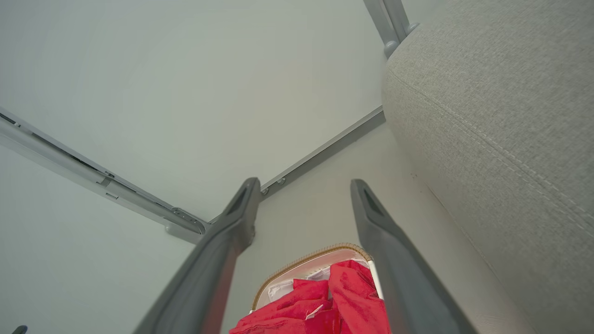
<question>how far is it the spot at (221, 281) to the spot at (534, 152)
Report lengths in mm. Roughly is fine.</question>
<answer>239</answer>
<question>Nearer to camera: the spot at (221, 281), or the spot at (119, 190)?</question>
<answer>spot at (221, 281)</answer>
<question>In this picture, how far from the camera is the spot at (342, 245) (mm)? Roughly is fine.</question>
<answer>459</answer>
